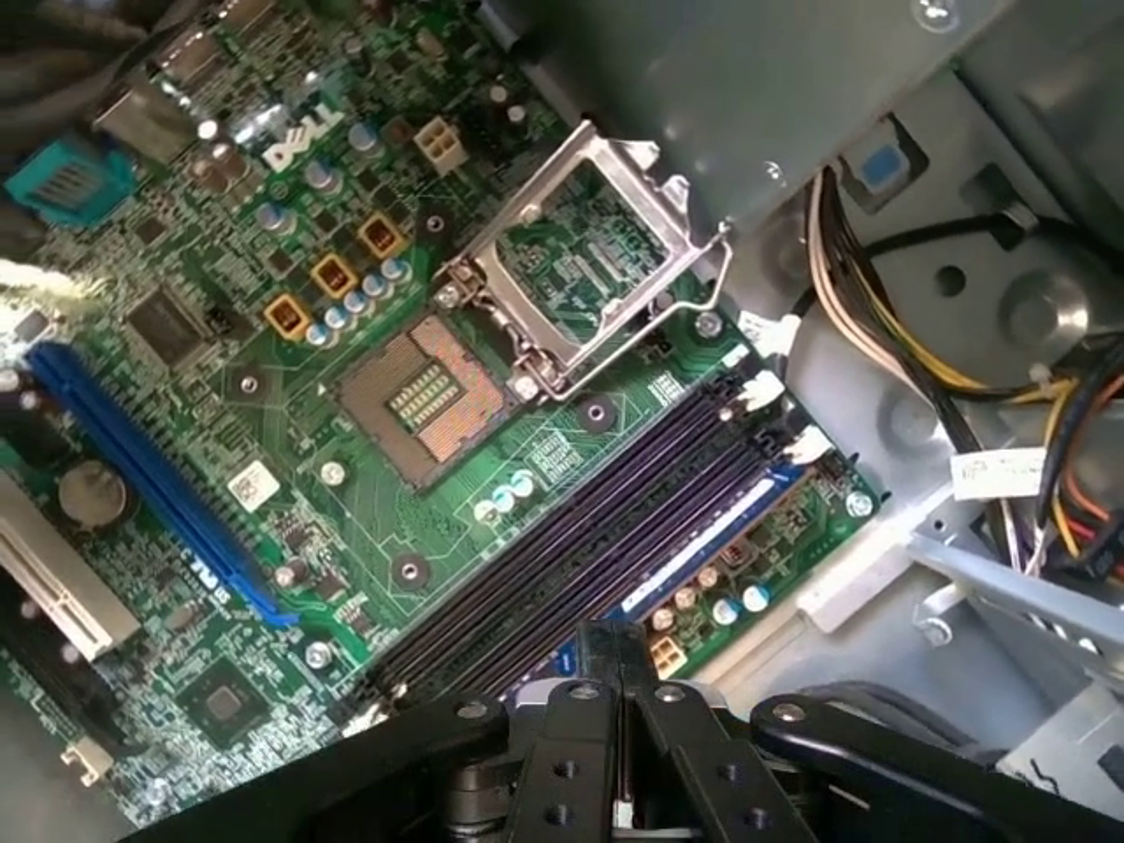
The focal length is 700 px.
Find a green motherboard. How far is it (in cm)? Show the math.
Pixel: (201, 299)
Edge pixels: (109, 217), (461, 584)
Size in pixels = sqrt((461 - 109)**2 + (584 - 217)**2) = 509 px
True size ~ 15.5 cm
Distance from the camera = focal length * true size / size in pixels = 700 * 15.5 / 509 = 21.3 cm
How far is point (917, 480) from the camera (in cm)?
22.4
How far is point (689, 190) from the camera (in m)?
0.183
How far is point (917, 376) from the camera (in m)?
0.211
